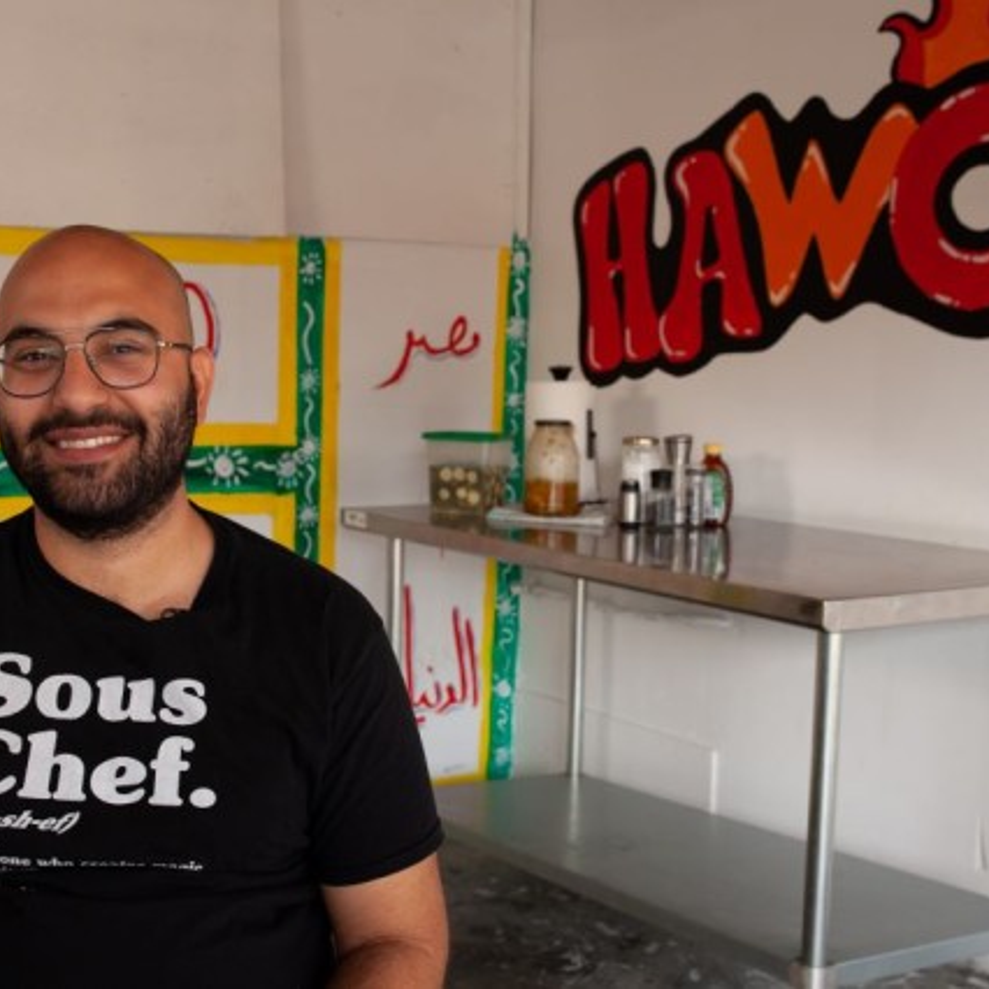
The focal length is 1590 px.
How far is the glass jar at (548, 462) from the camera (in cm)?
308.0
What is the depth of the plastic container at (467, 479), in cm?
330.7
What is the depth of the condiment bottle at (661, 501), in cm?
298.2
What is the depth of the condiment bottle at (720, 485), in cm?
300.2
